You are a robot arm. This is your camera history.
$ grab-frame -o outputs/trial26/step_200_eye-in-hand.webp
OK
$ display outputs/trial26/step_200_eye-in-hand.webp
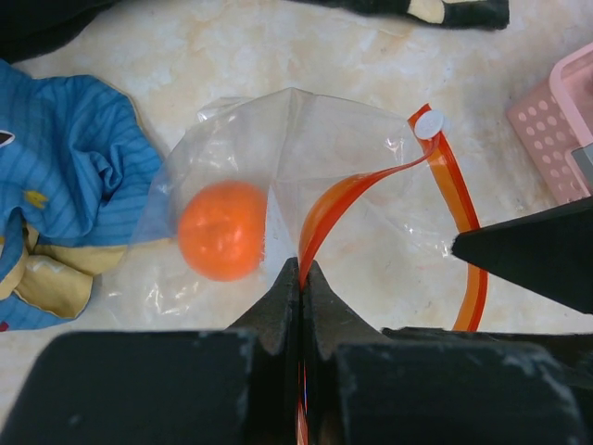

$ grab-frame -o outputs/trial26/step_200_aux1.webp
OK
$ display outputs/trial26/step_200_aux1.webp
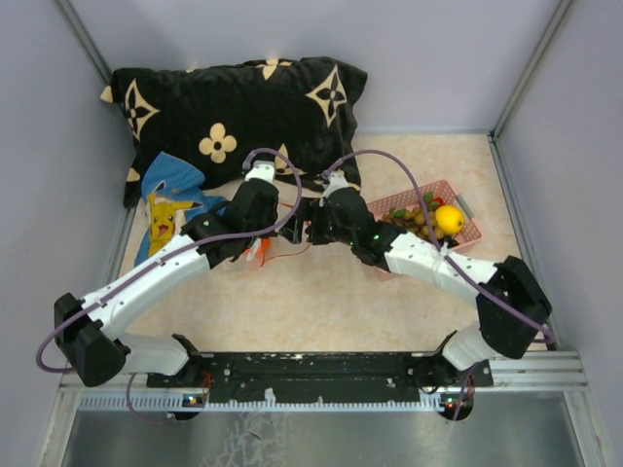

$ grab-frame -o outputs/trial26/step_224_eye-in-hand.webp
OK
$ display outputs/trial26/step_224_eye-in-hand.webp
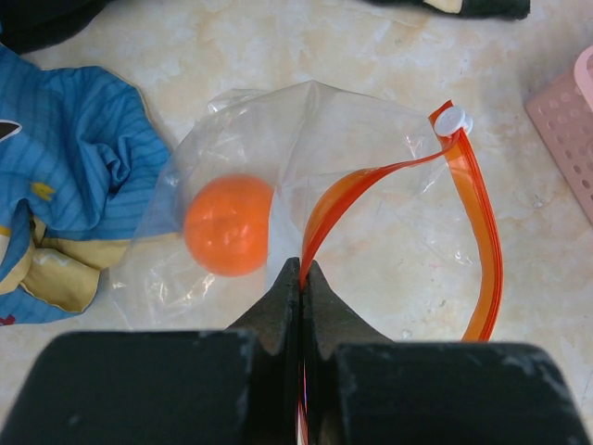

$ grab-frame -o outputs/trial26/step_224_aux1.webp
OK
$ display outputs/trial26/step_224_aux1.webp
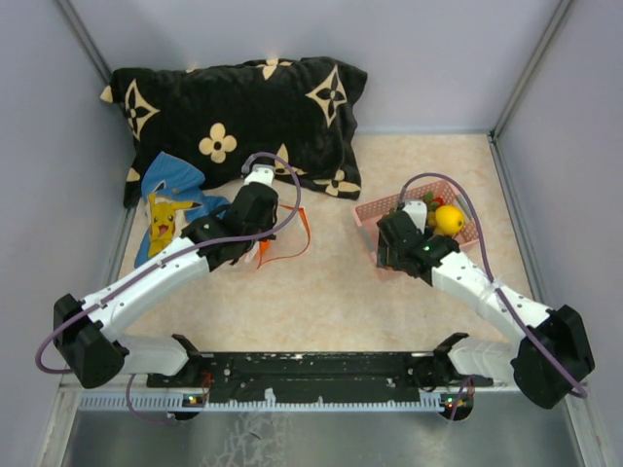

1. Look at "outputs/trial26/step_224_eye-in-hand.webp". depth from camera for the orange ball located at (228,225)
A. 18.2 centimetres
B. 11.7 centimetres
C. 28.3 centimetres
C
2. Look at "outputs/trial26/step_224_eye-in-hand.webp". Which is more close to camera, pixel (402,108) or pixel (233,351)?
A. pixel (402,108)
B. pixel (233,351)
B
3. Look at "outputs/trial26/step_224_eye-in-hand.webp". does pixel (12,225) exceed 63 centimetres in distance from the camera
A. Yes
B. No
B
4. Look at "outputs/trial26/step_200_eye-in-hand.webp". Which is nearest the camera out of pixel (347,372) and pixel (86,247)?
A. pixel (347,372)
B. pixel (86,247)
A
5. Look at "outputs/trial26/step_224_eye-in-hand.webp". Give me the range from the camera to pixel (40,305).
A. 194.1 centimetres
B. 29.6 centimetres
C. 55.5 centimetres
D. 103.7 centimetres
B
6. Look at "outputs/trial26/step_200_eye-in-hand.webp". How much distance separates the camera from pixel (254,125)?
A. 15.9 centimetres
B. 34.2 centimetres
B
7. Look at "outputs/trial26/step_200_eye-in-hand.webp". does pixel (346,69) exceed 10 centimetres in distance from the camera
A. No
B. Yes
B
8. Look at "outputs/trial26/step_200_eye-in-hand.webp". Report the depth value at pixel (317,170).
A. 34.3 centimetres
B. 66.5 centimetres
A
